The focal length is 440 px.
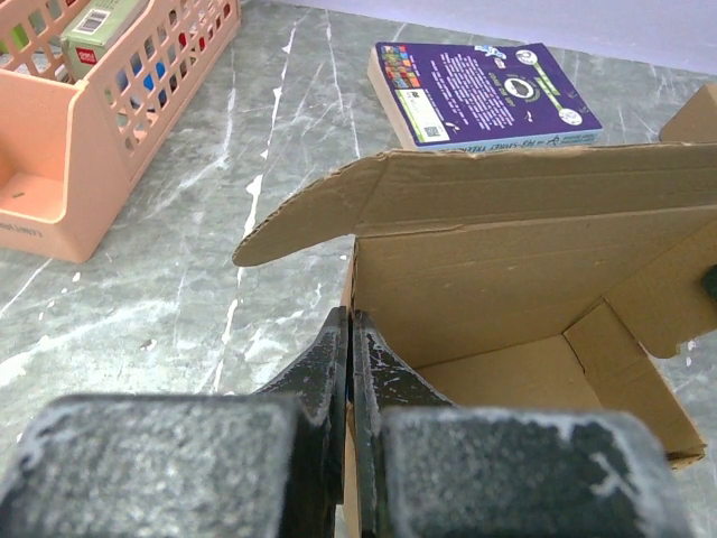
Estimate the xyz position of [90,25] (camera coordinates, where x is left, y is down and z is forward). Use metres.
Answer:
(0.199, -0.184, 0.323)

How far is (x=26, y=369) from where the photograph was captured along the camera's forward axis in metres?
0.243

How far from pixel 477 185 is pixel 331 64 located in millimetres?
364

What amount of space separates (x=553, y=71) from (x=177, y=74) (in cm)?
36.6

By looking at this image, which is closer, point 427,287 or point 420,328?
point 427,287

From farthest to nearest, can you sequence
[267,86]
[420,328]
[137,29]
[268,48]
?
[268,48] > [267,86] > [137,29] > [420,328]

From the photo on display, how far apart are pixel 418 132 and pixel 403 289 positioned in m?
0.229

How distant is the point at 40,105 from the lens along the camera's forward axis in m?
0.256

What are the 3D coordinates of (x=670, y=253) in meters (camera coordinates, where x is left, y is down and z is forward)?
(-0.151, -0.009, 0.210)

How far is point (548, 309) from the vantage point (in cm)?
24.3

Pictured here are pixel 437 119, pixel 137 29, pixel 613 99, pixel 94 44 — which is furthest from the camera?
pixel 613 99

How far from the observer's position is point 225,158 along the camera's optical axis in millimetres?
351

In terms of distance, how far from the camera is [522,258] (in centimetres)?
18.4

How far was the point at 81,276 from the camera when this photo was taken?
278 mm

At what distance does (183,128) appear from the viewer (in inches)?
14.30

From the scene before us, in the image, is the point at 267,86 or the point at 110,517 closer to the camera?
the point at 110,517

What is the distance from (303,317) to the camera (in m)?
0.283

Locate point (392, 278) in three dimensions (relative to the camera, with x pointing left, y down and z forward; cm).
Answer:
(-1.4, 0.3, 17.2)

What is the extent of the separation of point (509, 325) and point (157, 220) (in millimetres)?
245

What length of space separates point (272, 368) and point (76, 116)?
7.11 inches

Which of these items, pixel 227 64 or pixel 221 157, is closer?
pixel 221 157

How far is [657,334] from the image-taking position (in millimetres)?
224

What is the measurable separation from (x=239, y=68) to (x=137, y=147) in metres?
0.151
